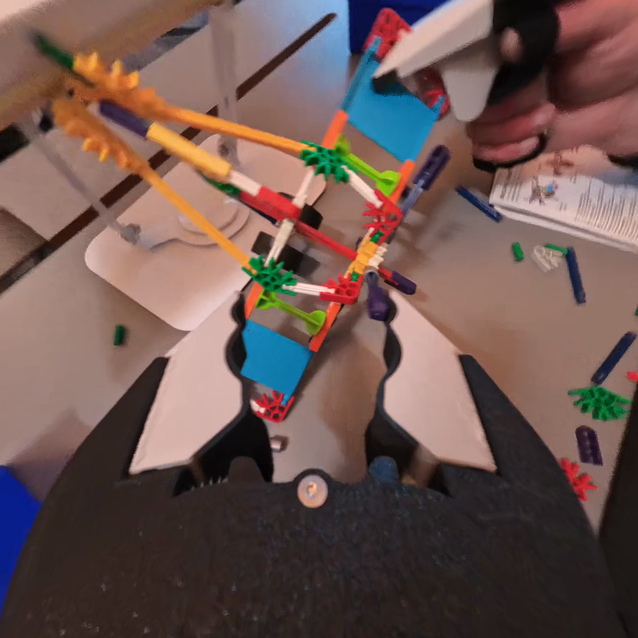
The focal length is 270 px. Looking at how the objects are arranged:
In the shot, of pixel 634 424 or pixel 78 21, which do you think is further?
pixel 634 424

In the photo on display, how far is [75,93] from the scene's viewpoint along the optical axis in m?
0.115

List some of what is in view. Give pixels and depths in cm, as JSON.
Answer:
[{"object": "tan table", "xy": [466, 328], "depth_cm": 22.5}, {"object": "green connector", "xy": [598, 402], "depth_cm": 19.6}]

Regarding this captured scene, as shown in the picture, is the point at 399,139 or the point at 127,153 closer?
the point at 127,153

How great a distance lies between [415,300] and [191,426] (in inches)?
8.31

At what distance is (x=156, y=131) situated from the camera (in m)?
0.120

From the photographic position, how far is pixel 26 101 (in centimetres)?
11.3

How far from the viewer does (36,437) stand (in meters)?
0.206

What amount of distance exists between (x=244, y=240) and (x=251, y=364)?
139mm

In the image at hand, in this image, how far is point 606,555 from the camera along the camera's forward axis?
15.9 centimetres

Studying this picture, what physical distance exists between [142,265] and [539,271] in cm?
37.1

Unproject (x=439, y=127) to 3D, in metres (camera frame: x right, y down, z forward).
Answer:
(0.144, -0.229, 0.319)

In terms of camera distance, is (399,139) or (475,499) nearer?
(475,499)

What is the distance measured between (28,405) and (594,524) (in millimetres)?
417

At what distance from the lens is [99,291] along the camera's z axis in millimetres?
254

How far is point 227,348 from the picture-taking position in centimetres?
9.2

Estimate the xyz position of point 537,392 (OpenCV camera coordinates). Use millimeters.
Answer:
(166, 56, 204)

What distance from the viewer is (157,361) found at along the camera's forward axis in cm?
8.7
